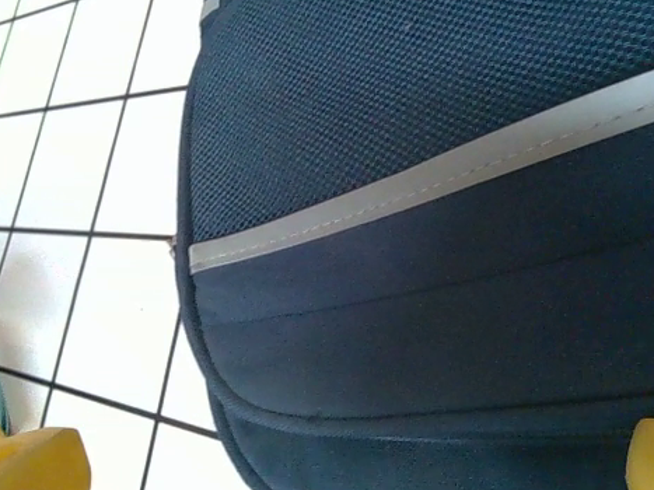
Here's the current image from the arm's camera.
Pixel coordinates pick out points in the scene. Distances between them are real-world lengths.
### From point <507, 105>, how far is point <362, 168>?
1.5 in.

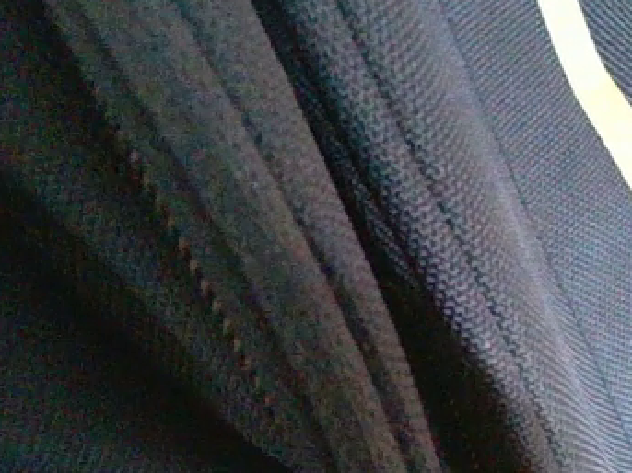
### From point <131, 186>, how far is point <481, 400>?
1.8 in.

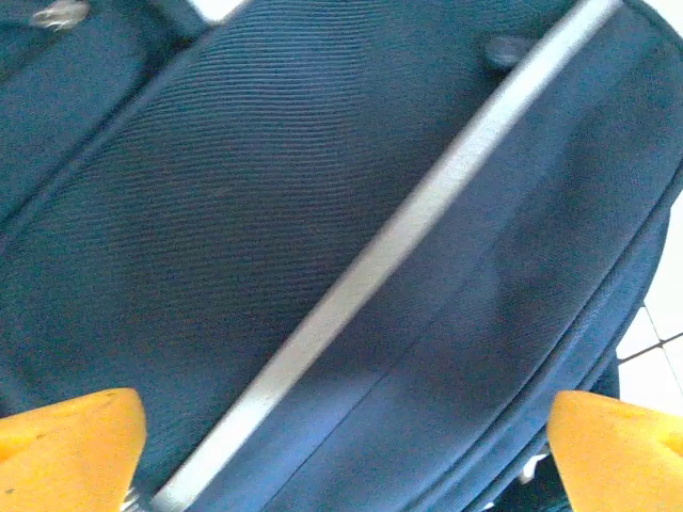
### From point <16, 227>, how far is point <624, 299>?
8.8 in.

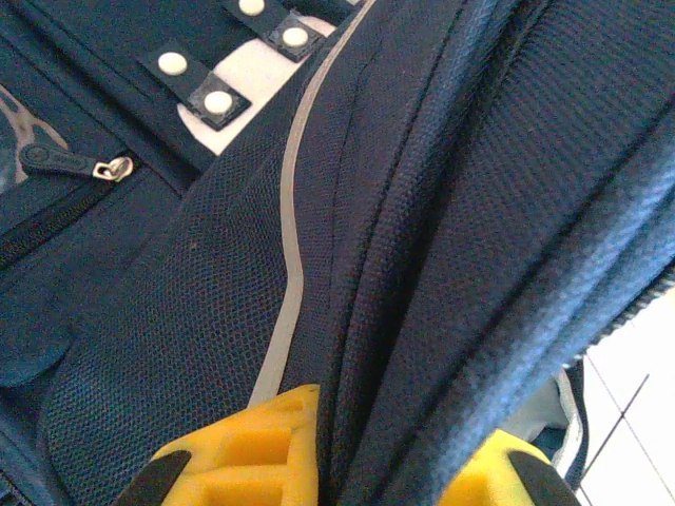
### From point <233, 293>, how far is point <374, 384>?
3.6 in.

